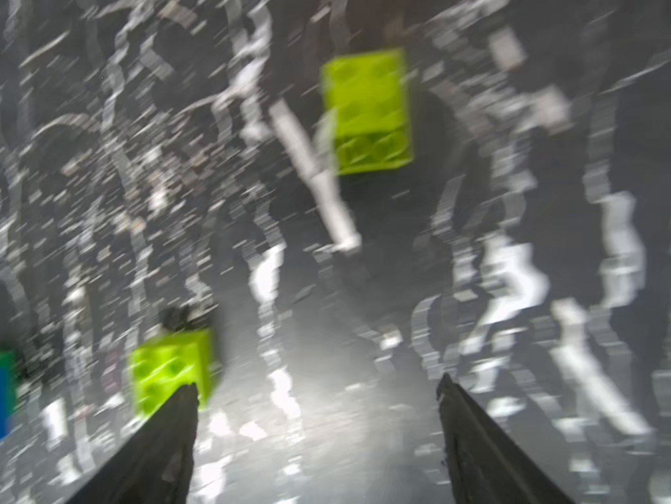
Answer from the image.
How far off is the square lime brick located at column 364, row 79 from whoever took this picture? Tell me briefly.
It's roughly 14.7 centimetres from the lens.
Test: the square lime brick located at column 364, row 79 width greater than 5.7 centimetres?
no
